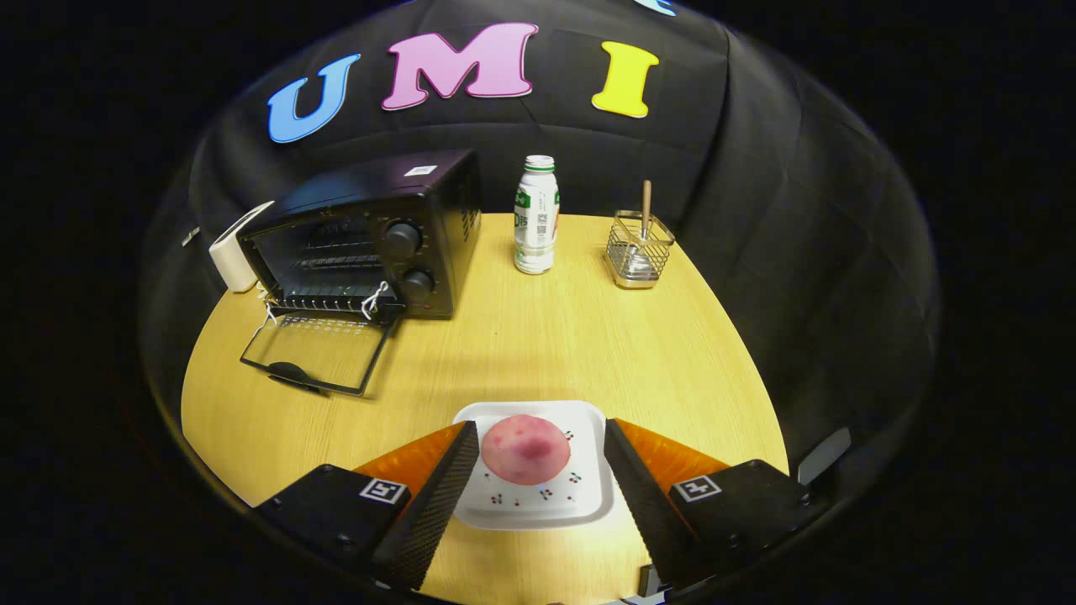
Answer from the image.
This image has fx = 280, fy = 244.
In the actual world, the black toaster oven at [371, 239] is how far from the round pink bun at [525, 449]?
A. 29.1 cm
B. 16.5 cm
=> A
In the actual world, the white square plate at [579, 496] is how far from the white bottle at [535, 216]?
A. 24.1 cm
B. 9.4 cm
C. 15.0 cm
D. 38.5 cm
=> D
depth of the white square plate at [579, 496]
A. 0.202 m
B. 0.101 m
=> A
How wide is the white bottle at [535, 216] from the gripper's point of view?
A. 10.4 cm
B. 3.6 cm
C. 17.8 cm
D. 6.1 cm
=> D
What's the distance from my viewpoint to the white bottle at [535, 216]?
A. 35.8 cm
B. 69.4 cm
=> A
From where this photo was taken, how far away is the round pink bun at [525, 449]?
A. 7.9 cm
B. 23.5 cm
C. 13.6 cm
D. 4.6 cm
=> B
